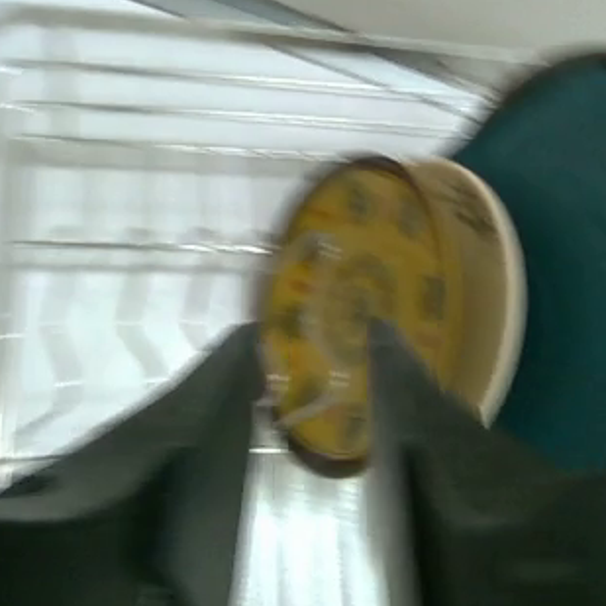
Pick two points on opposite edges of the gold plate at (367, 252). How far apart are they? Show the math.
Physical size ≈ 13.1 cm
Edges: (353, 162), (368, 440)
Size in the image = √((368 - 353)² + (440 - 162)²) = 278 px
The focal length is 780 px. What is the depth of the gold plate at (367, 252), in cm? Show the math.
Depth = focal length · physical size / size in the image = 780 · 13.1 / 278 = 36.8 cm
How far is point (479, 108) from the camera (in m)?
0.54
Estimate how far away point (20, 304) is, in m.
0.40
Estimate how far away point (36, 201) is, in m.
0.42
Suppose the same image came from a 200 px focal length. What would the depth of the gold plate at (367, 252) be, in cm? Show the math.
Depth = focal length · physical size / size in the image = 200 · 13.1 / 278 = 9.4 cm
